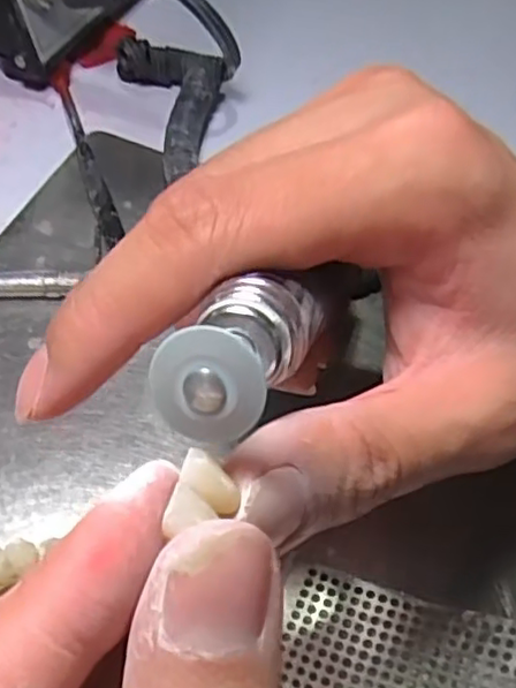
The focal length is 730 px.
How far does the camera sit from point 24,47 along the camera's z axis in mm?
321

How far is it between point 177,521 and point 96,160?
0.244 meters

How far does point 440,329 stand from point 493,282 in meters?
0.012

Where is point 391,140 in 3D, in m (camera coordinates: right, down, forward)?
(0.021, -0.033, 0.126)

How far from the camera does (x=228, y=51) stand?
314 mm

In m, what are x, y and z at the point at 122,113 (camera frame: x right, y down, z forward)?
(-0.062, -0.101, 0.340)

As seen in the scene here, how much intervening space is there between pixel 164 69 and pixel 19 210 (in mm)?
102

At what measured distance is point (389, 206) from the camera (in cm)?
12.5

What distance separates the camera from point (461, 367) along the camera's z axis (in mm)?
137

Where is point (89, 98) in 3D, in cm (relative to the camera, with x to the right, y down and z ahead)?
(-7.8, -10.9, 34.5)

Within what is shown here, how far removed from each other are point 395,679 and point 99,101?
0.275 metres

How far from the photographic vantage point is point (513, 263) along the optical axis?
13.6cm

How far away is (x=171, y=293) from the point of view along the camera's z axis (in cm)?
12.2

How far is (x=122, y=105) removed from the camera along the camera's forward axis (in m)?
0.343

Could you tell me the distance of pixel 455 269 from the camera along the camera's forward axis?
13.3cm

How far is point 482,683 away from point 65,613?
5.25 inches

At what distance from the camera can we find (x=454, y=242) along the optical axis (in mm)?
131

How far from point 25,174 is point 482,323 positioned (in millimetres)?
226
